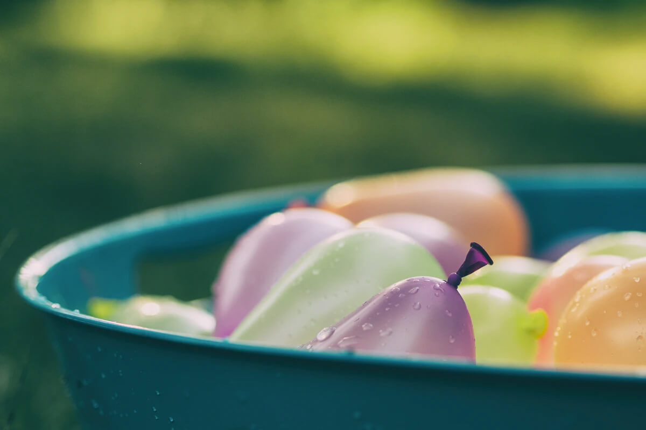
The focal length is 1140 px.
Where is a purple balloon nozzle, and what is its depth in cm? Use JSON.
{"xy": [470, 264], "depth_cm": 37.1}
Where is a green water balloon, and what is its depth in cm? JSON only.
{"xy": [334, 284], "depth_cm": 40.3}
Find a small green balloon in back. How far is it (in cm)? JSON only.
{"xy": [511, 274], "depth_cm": 48.4}
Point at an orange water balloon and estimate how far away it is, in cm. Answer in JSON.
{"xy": [441, 202], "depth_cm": 61.0}
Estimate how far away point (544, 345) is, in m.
0.423
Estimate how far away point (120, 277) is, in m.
0.564
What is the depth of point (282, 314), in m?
0.405
